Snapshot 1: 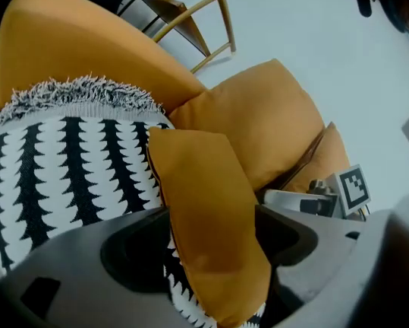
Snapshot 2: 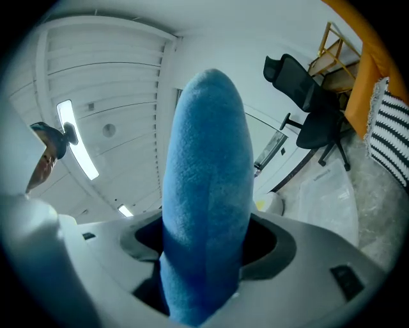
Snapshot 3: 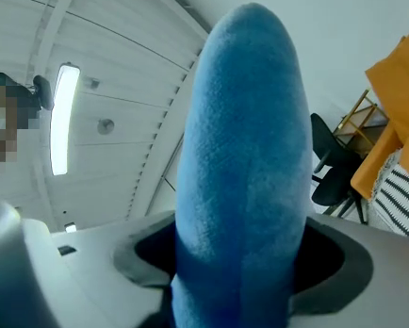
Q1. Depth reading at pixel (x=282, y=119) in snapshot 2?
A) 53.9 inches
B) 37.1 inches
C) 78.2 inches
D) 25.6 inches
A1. B

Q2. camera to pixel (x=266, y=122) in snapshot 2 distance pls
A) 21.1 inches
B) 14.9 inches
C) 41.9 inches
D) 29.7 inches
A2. C

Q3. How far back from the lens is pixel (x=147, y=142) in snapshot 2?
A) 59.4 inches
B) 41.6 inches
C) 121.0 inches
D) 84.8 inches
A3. D

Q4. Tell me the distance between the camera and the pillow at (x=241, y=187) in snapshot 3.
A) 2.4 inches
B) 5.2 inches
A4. A

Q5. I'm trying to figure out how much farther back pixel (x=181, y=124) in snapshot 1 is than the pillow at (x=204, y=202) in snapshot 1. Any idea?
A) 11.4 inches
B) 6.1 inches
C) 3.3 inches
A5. B

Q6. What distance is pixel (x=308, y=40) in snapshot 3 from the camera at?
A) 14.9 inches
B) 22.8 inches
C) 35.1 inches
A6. B

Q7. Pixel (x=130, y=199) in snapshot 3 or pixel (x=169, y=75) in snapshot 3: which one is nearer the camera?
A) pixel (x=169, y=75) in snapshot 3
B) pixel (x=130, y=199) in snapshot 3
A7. A

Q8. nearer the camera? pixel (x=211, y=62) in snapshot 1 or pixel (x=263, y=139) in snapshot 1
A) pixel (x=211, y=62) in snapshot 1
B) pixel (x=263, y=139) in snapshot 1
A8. B

